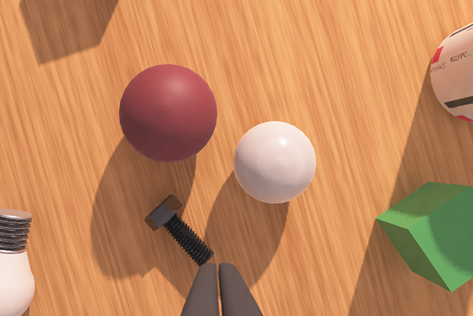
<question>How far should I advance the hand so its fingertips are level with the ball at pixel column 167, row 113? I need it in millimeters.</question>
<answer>146 mm</answer>
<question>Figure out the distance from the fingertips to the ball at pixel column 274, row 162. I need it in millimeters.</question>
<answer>154 mm</answer>
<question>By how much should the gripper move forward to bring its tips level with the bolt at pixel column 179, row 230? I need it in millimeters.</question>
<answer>147 mm</answer>
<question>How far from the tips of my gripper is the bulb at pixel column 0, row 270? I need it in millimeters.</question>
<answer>217 mm</answer>
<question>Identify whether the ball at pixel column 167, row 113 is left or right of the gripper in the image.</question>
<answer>left</answer>
